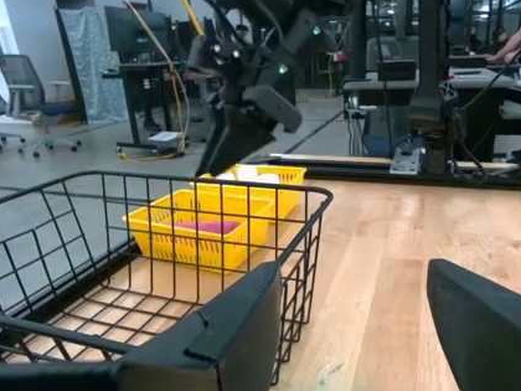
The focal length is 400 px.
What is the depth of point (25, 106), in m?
4.701
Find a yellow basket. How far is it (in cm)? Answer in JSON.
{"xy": [213, 241], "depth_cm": 43.2}
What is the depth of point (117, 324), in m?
0.391
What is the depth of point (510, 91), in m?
1.221
